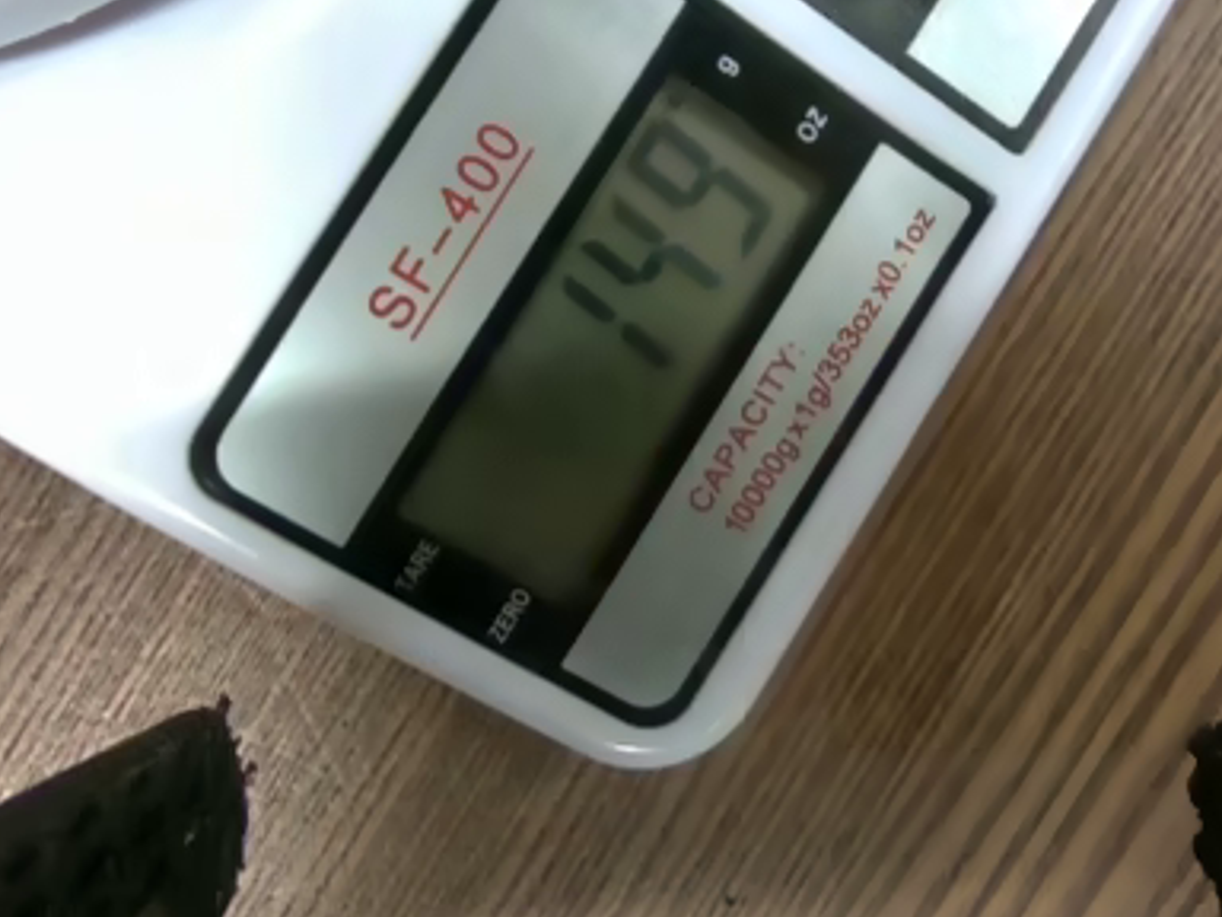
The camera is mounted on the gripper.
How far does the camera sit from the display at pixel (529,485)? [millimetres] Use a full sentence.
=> The range from the camera to the display at pixel (529,485) is 104 mm.
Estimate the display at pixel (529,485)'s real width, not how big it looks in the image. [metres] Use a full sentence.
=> A gripper closing on the display at pixel (529,485) needs an opening of about 0.019 m.
